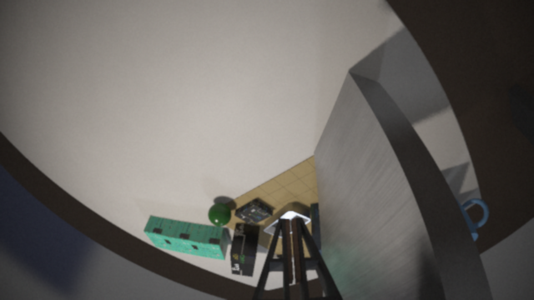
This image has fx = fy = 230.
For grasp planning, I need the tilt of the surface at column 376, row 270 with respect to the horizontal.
roughly 90°
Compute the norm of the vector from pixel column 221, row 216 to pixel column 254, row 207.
roughly 2.2 in
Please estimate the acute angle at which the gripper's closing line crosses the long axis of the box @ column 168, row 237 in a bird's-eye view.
roughly 2°
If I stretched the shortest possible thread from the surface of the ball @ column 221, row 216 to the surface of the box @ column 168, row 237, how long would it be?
roughly 2.4 in
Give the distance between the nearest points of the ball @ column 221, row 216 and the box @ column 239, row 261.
roughly 1.4 in
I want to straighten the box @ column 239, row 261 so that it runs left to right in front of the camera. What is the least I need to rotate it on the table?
roughly 84°
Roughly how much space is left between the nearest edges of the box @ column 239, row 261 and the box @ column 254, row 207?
roughly 0.8 in
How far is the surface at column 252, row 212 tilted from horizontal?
roughly 0°
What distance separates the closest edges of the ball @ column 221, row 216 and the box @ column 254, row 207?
roughly 0.2 in
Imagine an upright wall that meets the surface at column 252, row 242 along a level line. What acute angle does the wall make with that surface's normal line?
roughly 90°
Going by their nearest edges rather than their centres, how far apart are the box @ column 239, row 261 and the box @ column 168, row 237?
roughly 0.7 in
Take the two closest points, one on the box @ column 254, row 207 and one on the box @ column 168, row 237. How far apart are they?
roughly 2.9 in
